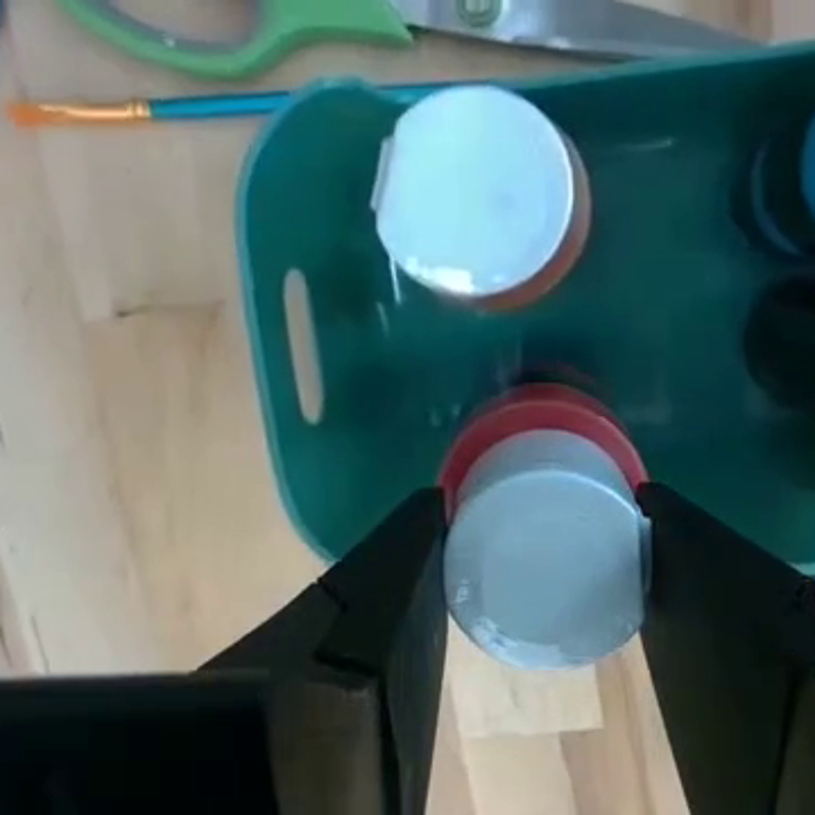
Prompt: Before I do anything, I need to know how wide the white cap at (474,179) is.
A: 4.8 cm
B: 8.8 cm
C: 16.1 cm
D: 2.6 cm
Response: D

